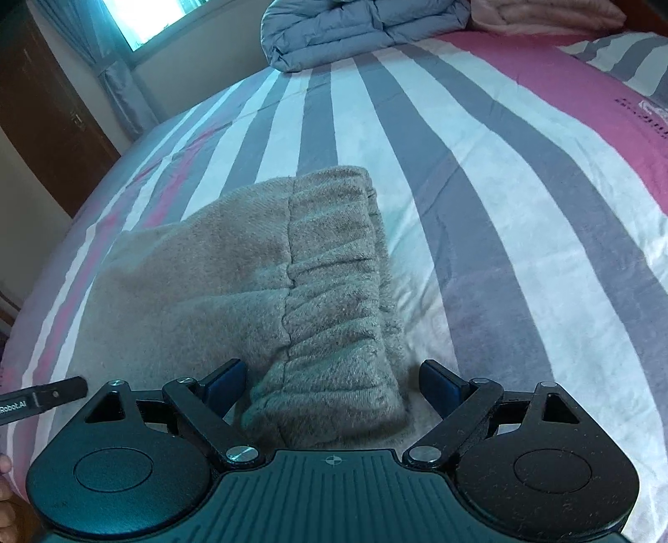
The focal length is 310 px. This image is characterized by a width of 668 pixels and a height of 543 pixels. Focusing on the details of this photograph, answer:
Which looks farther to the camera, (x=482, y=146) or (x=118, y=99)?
(x=118, y=99)

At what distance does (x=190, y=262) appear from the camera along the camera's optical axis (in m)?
0.168

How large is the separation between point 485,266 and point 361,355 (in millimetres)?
95

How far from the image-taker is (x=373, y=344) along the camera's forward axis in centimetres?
11.1

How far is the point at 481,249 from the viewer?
0.543 ft

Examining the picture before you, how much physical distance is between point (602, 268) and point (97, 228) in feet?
2.461

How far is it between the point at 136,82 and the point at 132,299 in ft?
5.543

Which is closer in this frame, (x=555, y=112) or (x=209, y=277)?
(x=209, y=277)

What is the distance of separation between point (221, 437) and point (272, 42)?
2.686 ft

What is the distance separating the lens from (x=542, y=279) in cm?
14.1

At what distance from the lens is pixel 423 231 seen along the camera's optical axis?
18.8 cm

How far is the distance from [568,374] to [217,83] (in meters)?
1.656

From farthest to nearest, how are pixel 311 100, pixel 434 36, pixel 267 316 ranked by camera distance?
1. pixel 434 36
2. pixel 311 100
3. pixel 267 316

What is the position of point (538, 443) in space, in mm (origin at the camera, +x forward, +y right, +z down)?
(52, 45, 35)

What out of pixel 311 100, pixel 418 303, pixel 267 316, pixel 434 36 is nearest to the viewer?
pixel 267 316

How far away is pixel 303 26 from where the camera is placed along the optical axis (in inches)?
21.36

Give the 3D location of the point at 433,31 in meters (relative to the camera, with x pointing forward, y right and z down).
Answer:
(0.525, 0.226, -0.606)

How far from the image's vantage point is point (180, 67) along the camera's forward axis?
1.111 metres

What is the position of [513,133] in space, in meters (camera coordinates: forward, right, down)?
(0.220, 0.155, -0.136)

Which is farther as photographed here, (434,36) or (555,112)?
(434,36)

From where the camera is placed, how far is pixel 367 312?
11.9cm

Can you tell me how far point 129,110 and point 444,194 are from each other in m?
1.690

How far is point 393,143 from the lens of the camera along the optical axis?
0.261 meters
